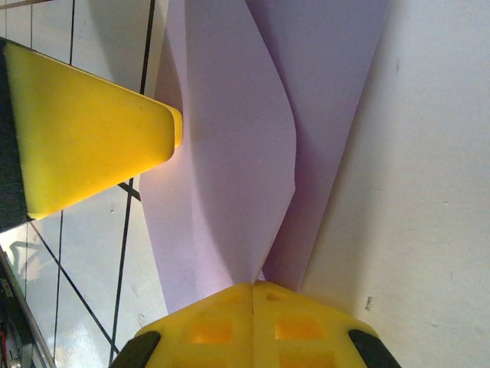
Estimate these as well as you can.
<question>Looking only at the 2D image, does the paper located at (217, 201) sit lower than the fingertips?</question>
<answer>nope</answer>
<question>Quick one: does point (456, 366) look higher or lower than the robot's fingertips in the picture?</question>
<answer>lower</answer>
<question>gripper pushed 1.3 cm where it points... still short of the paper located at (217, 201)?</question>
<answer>yep</answer>
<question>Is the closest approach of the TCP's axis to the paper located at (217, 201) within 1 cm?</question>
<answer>nope</answer>
